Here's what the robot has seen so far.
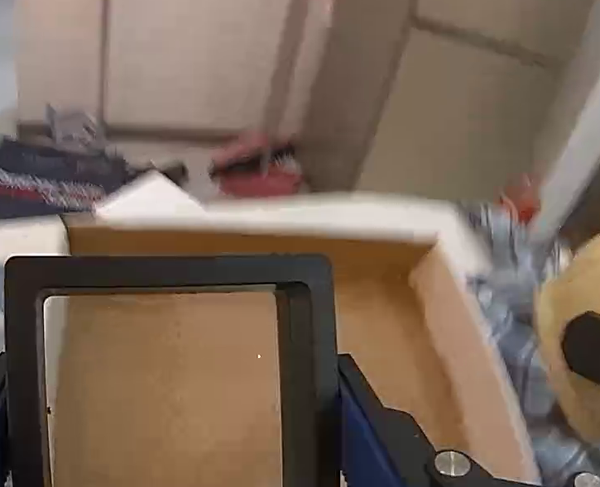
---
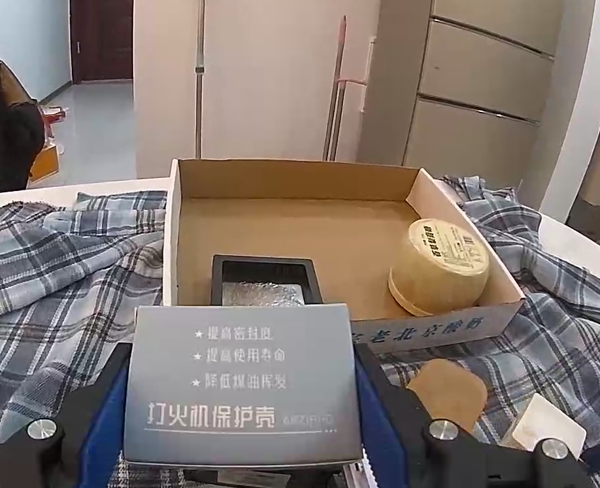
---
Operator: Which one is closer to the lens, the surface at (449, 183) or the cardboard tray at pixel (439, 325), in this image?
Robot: the cardboard tray at pixel (439, 325)
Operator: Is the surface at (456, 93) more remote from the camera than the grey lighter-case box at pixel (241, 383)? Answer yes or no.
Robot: yes
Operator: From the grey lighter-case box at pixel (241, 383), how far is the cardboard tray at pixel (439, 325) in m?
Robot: 0.17 m
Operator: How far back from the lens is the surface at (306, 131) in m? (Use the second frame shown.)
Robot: 1.62 m
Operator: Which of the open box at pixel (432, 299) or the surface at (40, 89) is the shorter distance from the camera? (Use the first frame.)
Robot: the open box at pixel (432, 299)
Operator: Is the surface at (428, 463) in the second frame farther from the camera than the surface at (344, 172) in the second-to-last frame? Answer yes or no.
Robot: no
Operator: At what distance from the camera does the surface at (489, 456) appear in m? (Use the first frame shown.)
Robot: 0.27 m
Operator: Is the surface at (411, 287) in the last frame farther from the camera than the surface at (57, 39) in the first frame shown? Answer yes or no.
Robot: no
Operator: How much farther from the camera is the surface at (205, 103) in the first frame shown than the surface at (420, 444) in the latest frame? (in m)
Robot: 1.48 m
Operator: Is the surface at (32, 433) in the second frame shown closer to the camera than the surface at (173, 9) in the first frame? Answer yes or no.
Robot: yes
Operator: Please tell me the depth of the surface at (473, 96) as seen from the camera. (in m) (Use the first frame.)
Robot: 1.20 m
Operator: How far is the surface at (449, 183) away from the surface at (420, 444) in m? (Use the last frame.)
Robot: 0.49 m
